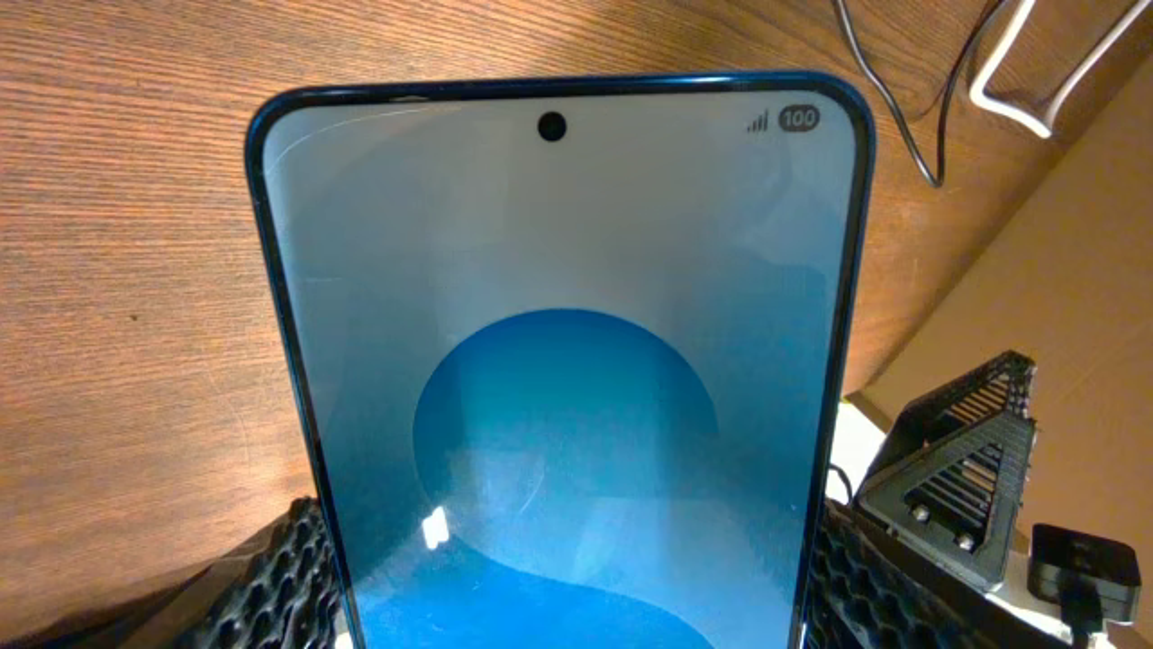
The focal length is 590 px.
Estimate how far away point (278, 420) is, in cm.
25.9
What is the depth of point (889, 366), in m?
0.850
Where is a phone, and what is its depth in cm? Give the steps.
Position in the image: (562, 246)
Edges: (289, 359), (844, 359)
Apparent span = 844 - 289 = 555 px
Actual span: about 7.7 cm
Distance from the camera = focal length * actual span / apparent span = 590 * 7.7 / 555 = 8.2 cm
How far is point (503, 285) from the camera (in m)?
0.076
